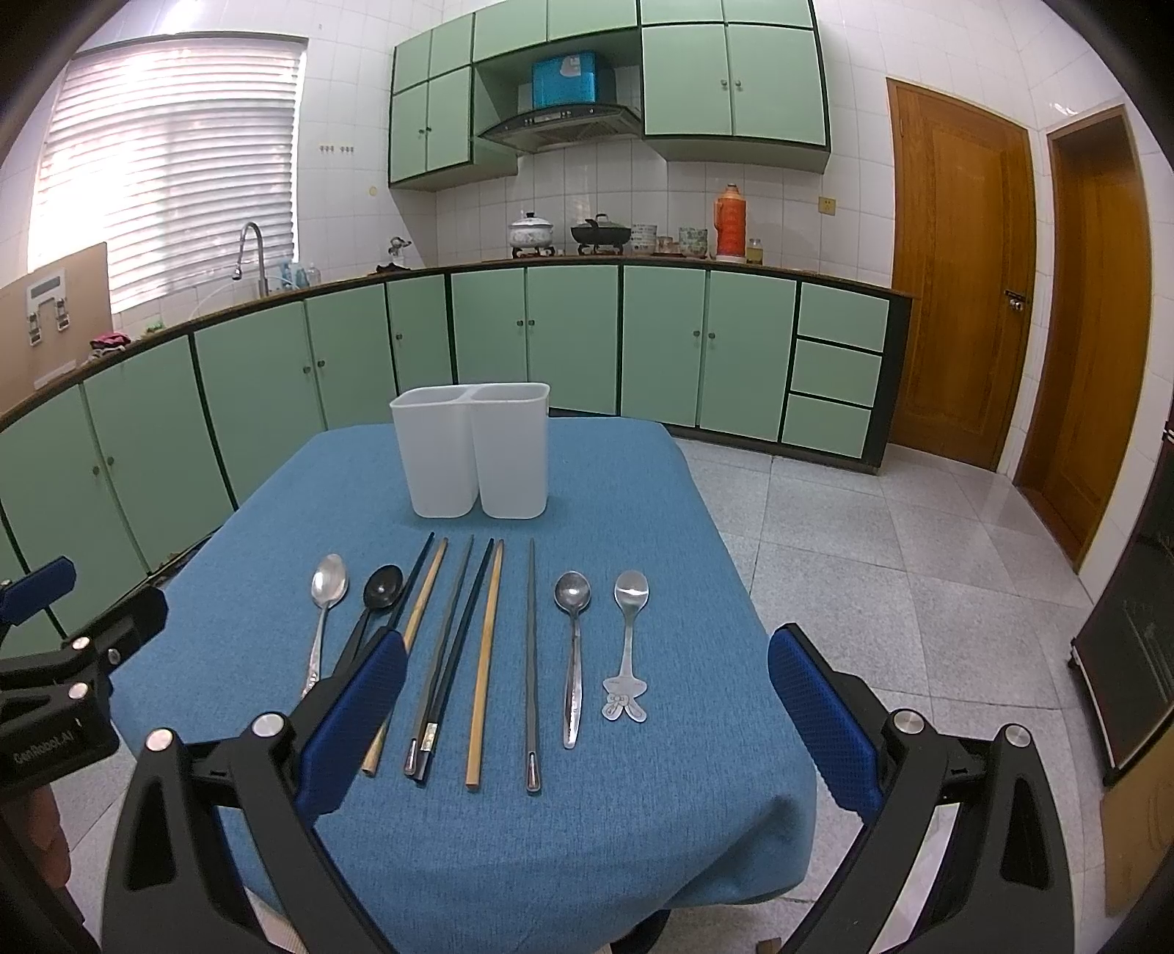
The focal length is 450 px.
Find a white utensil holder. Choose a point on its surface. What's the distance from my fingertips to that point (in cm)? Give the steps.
Where the fingertips would meet: at (590, 624), depth ≈ 12.9 cm
White utensil holder: at (507, 412), depth ≈ 39.2 cm
Ahead = object depth - fingertip depth = 39.2 - 12.9 = 26.3 cm
Right of the fingertips ≈ -7.2 cm
Down from the fingertips ≈ -11.5 cm
Distance = sqrt(ahead^2 + right^2 + down^2) = sqrt(26.3^2 + (-7.2)^2 + (-11.5)^2) = 29.6 cm
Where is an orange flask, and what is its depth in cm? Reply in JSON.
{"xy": [731, 207], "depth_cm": 146.5}
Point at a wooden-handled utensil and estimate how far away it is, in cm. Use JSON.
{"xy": [495, 577], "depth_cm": 36.2}
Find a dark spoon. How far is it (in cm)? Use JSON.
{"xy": [385, 584], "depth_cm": 33.5}
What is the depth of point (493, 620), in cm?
32.0
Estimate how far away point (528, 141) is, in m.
1.876
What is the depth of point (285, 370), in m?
1.357
